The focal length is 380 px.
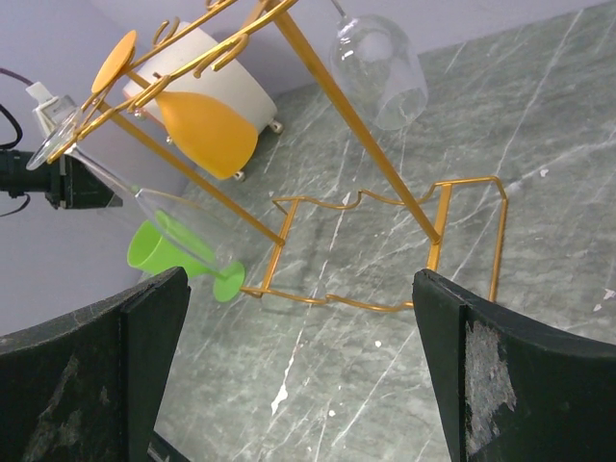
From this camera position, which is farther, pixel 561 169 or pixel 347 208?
pixel 347 208

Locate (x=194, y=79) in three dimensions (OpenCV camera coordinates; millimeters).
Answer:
(-201, -248, 627)

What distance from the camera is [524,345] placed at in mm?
70

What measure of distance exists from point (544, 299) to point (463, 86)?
333mm

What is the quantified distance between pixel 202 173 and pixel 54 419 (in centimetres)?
88.1

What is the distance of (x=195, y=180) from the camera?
440 mm

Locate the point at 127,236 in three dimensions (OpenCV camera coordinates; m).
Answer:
(-0.428, 0.018, 0.858)

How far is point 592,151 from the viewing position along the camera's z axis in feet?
1.301

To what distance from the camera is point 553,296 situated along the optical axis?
0.355 metres

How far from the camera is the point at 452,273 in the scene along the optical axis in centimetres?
42.4

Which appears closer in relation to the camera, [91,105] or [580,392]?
[580,392]

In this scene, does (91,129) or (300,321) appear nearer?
(91,129)

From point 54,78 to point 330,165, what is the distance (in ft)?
1.928

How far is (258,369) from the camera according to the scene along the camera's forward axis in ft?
1.720

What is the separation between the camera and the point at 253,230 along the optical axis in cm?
68.2

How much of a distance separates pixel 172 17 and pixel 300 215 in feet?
1.643

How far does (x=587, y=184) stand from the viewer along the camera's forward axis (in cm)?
38.4
